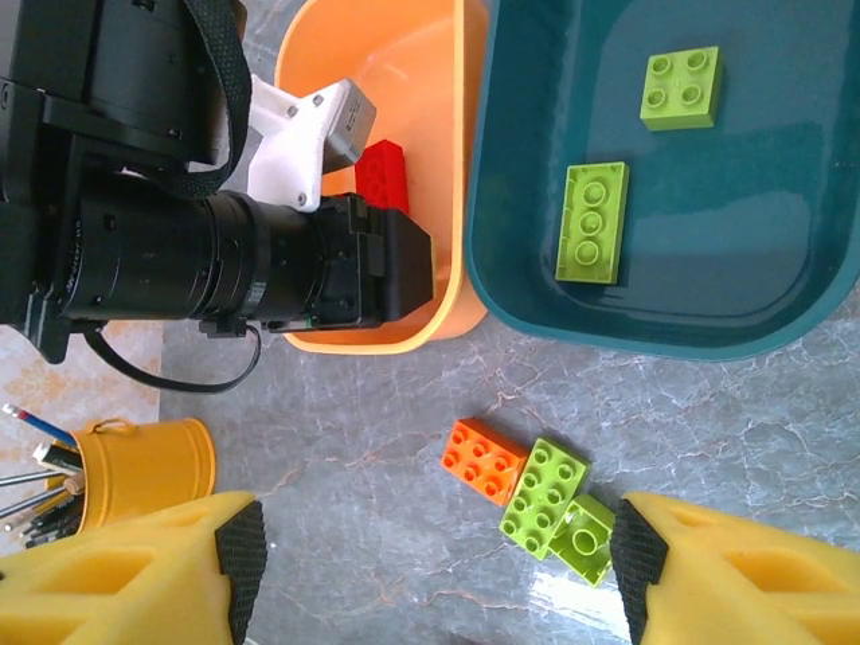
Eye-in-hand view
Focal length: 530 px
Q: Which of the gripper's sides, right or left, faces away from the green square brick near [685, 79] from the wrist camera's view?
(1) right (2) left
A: (2) left
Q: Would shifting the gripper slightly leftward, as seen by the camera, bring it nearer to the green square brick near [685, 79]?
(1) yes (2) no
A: (2) no
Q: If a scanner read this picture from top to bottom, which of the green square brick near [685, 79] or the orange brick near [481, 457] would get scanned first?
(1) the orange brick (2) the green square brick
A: (2) the green square brick
